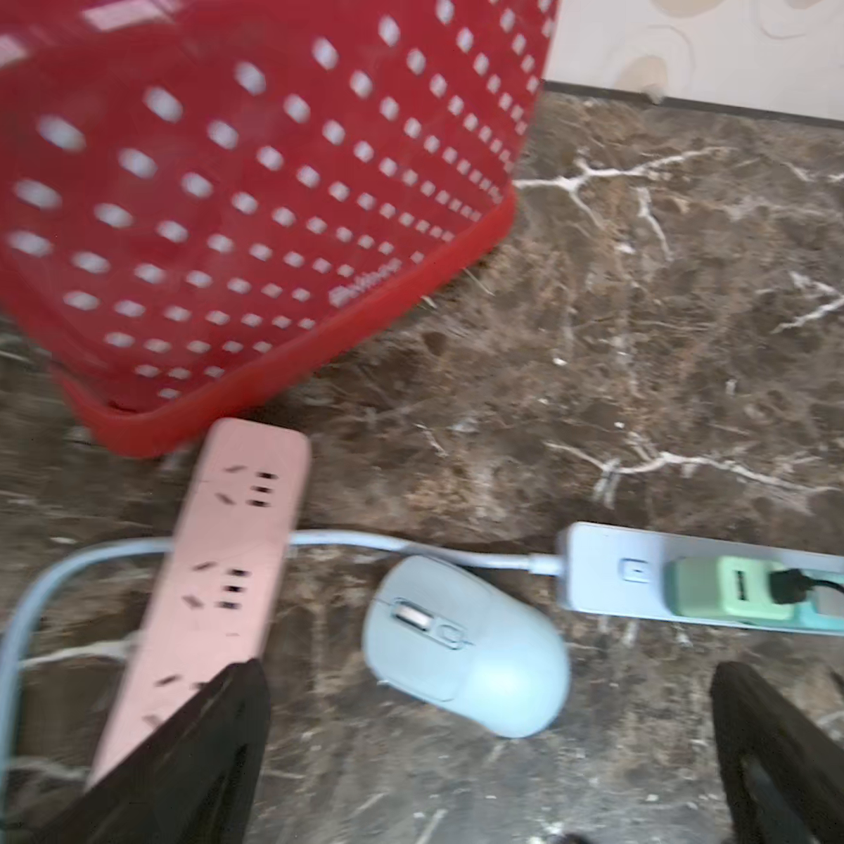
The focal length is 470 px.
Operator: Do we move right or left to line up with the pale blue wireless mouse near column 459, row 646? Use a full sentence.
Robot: From the hand's current position, the pale blue wireless mouse near column 459, row 646 is to the left.
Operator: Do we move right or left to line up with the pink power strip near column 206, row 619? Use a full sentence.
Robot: From the hand's current position, the pink power strip near column 206, row 619 is to the left.
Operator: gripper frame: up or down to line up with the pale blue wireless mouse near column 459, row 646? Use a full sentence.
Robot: In the end effector's frame, pointing straight at the pale blue wireless mouse near column 459, row 646 requires the gripper to move down.
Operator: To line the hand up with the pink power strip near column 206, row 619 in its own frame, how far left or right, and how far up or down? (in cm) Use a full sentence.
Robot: Aligning the claw with the pink power strip near column 206, row 619 in the gripper's own frame takes 11.7cm left and 7.2cm down.
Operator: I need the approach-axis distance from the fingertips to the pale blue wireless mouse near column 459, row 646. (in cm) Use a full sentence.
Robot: In the pointing direction, the distance still to close between the jaws and the pale blue wireless mouse near column 459, row 646 is 9.0cm.
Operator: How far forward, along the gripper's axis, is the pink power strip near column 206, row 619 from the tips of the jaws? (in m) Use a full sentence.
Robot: To be level with the pink power strip near column 206, row 619, the gripper must still advance 0.080m.
